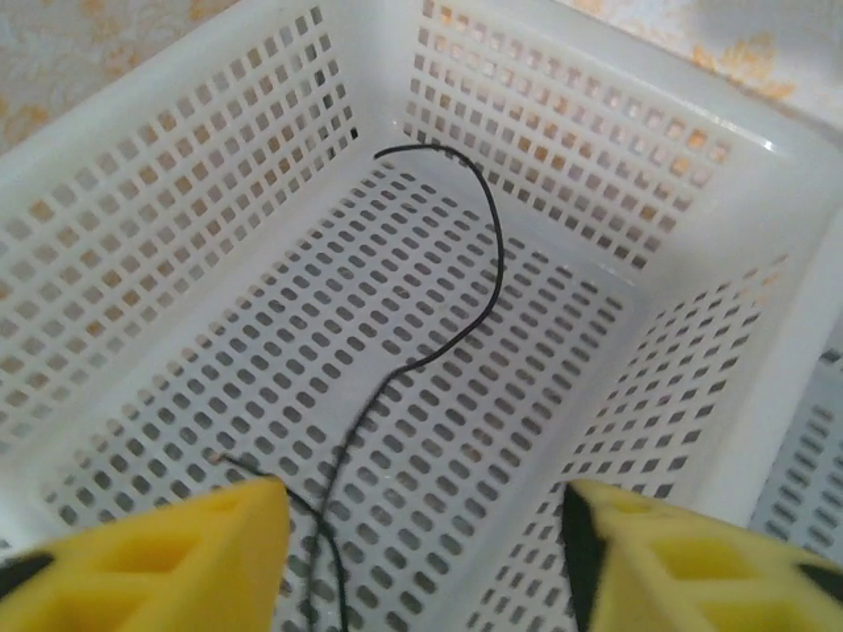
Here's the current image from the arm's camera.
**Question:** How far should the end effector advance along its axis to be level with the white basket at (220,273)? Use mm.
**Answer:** The gripper's remaining advance to be level with the white basket at (220,273) is 187 mm.

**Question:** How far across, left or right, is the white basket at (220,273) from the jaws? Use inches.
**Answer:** The lateral move that lines the hand up with the white basket at (220,273) is 4.2 in to the left.

